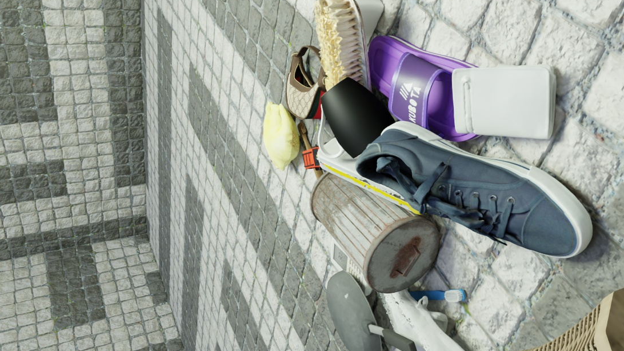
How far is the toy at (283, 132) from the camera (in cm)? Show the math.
Edges: (275, 103), (281, 170)
True size across the line of sight ≈ 15.2 cm
Size in pixels = √((281 − 275)² + (170 − 103)²) = 67 px
Focal length ≈ 520 px
Depth = focal length × true size / size in pixels = 520 × 15.2 / 67 = 118.0 cm
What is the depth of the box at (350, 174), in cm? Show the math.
Edges: (331, 139), (419, 214)
True size across the line of sight ≈ 17.6 cm
Size in pixels = √((419 − 331)² + (214 − 139)²) = 116 px
Depth = focal length × true size / size in pixels = 520 × 17.6 / 116 = 78.9 cm
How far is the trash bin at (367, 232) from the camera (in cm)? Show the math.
Edges: (310, 200), (436, 259)
True size across the line of sight ≈ 21.9 cm
Size in pixels = √((436 − 310)² + (259 − 200)²) = 139 px
Depth = focal length × true size / size in pixels = 520 × 21.9 / 139 = 81.9 cm
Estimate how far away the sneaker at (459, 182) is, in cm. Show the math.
Edges: (359, 154), (592, 237)
True size across the line of sight ≈ 29.0 cm
Size in pixels = √((592 − 359)² + (237 − 154)²) = 247 px
Depth = focal length × true size / size in pixels = 520 × 29.0 / 247 = 61.1 cm
